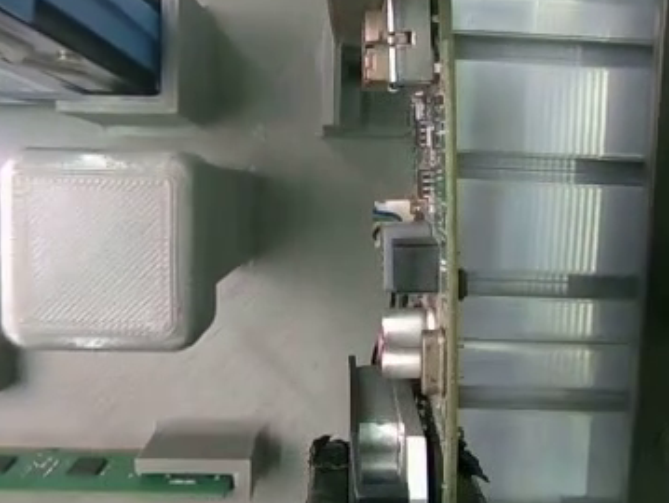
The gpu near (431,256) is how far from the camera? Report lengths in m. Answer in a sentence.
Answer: That's 0.129 m.
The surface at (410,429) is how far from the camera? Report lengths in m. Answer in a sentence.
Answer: That's 0.119 m.
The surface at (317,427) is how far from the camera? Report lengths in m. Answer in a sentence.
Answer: That's 0.250 m.
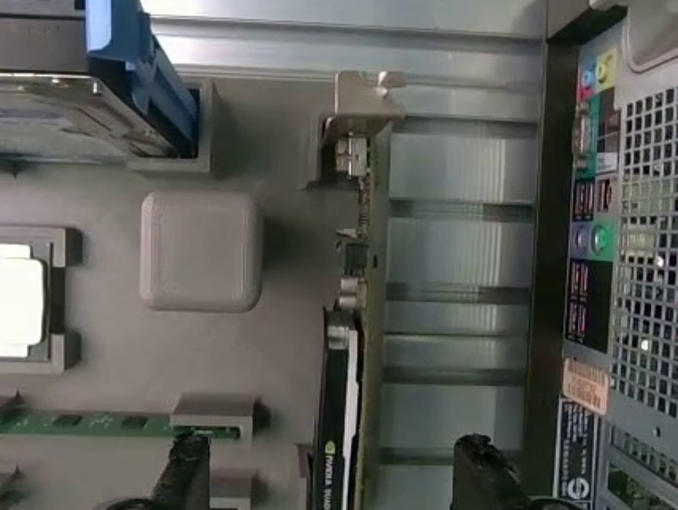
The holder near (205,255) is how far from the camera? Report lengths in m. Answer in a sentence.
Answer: That's 0.147 m.
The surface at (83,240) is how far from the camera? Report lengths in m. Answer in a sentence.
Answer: That's 0.280 m.
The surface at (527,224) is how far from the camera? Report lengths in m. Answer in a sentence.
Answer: That's 0.304 m.
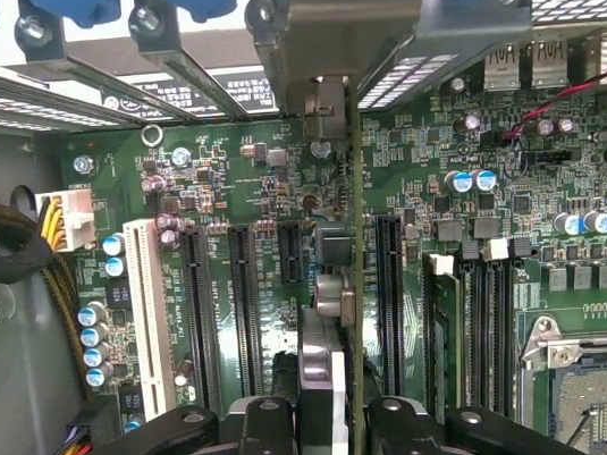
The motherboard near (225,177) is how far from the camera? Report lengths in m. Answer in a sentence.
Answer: That's 0.186 m.
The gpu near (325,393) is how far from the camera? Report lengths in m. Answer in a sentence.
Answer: That's 0.107 m.
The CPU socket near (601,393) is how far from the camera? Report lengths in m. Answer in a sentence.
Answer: That's 0.198 m.
